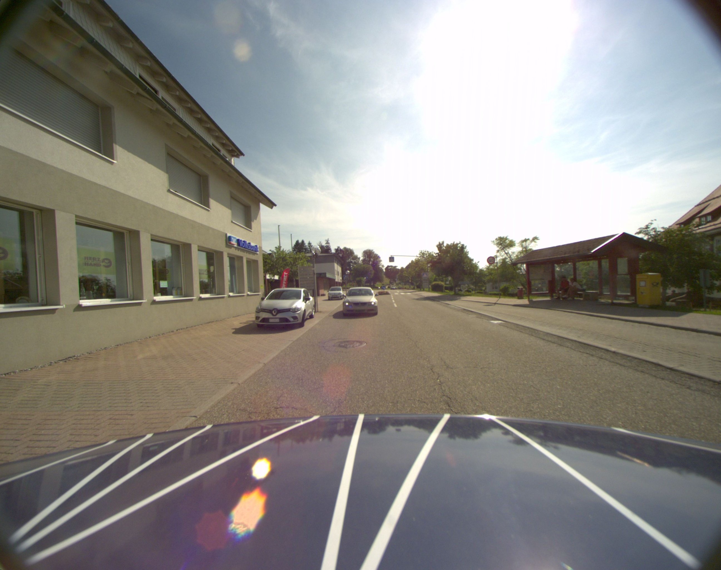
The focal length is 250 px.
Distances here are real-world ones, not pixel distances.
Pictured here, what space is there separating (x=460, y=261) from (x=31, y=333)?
89.6 ft

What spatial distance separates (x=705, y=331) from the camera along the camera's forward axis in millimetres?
6208

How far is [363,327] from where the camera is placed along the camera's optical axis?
9342 mm

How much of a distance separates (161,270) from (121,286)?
1743 millimetres

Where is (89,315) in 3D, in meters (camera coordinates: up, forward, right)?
(-0.61, 5.71, -6.14)

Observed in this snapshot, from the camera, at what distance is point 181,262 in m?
9.08

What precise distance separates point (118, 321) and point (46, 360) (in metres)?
1.55

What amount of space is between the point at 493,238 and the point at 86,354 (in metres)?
76.4

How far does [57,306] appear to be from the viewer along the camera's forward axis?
5.15m

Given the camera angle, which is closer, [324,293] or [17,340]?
[17,340]

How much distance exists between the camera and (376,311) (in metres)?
13.8

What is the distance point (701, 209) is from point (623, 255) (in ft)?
134

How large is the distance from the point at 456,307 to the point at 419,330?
26.7 feet

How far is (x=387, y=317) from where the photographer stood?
12.1m

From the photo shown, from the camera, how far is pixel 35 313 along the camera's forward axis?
503cm

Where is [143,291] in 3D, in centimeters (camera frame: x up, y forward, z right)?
(-10, 712, -615)

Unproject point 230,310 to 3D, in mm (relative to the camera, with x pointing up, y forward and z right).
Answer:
(-999, 11333, -5903)

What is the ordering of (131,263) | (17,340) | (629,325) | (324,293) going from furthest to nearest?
1. (324,293)
2. (629,325)
3. (131,263)
4. (17,340)

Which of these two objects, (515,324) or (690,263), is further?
(690,263)

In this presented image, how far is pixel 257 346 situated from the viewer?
699cm

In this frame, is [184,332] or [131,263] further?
[184,332]

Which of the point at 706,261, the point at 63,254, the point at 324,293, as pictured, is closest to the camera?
the point at 63,254

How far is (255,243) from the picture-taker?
14.7 m
